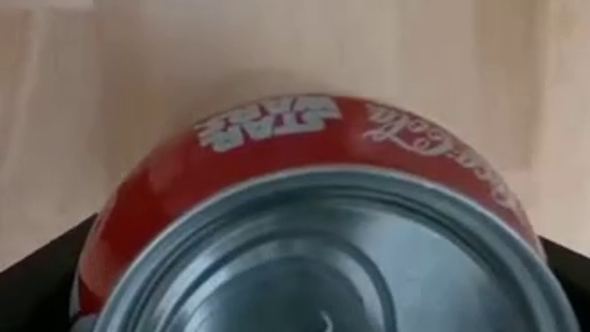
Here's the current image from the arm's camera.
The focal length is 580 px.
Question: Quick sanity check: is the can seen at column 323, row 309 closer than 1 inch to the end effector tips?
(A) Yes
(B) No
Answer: (B)

